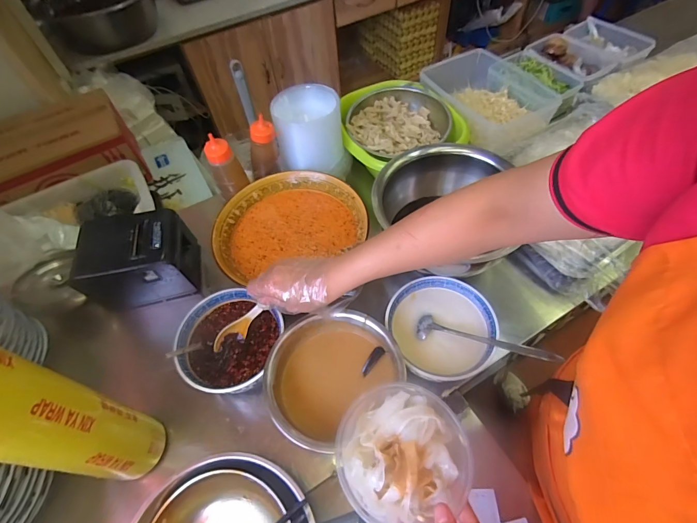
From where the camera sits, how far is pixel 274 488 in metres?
0.477

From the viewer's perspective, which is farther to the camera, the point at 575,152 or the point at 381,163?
the point at 381,163

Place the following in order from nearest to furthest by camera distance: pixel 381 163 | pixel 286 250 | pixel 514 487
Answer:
pixel 514 487
pixel 286 250
pixel 381 163

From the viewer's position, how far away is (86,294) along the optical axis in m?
0.669

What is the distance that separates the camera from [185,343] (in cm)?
61.5

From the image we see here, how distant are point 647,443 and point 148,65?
2087 mm

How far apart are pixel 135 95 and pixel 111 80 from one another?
3.09 inches

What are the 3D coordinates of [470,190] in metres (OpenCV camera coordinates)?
(0.138, -0.081, 0.408)

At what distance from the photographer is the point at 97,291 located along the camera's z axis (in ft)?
2.189

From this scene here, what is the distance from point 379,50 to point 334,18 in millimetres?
670

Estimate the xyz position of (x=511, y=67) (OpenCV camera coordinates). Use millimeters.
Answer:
(434, -518, 962)

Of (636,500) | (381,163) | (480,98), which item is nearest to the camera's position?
(636,500)

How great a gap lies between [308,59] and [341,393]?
185.8cm

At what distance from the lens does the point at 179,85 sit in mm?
1767

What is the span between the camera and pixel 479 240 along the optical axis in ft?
1.357

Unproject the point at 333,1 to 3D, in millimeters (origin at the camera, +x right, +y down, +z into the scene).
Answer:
(-73, -1238, 1717)

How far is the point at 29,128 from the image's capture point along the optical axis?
38.84 inches

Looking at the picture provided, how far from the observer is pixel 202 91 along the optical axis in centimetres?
177.4

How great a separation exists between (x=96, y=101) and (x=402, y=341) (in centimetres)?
114.6

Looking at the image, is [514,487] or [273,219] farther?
[273,219]

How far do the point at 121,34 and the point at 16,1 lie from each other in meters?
0.303

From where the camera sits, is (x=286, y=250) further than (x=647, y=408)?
Yes

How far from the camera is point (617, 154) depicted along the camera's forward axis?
267 millimetres
